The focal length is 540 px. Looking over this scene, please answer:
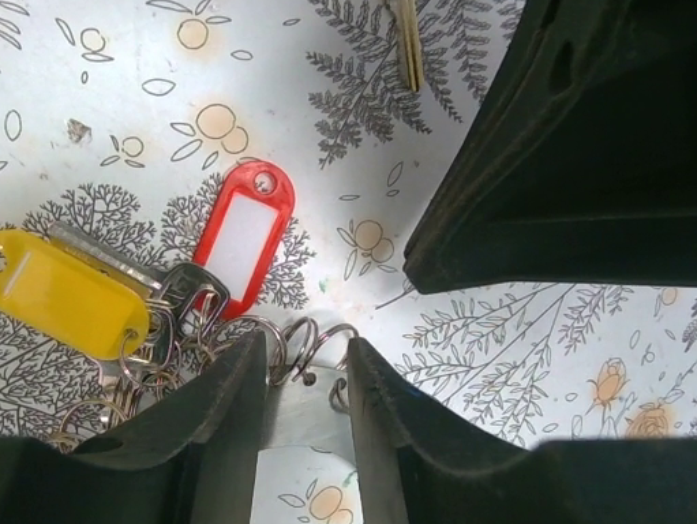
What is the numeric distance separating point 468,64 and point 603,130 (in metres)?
0.09

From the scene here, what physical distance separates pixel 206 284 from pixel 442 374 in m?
0.09

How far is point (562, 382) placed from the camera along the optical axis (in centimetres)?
22.3

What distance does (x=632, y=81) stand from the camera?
0.317 ft

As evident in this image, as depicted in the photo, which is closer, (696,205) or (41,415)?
(696,205)

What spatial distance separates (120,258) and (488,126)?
10.2cm

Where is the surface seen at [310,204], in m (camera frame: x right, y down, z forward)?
(-0.012, -0.018, 0.168)

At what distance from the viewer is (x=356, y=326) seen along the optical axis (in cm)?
18.0

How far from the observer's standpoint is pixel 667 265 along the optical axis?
125mm

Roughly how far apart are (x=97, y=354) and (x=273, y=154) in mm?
76

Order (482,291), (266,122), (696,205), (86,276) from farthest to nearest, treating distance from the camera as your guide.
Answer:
(482,291), (266,122), (86,276), (696,205)

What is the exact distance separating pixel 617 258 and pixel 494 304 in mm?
75

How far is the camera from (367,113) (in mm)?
172

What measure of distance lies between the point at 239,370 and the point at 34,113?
0.288ft

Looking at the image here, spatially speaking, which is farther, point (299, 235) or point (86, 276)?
point (299, 235)

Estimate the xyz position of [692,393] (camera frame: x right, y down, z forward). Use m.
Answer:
(0.161, 0.062, 0.258)

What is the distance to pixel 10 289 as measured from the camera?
133 mm

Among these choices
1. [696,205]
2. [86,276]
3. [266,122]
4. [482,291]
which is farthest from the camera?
[482,291]

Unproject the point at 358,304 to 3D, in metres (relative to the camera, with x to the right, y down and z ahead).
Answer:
(0.003, 0.014, 0.180)

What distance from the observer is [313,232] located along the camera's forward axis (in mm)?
170

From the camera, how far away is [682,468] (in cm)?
3.3

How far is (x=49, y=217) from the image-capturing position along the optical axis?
0.453ft

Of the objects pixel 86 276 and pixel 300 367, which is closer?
pixel 86 276
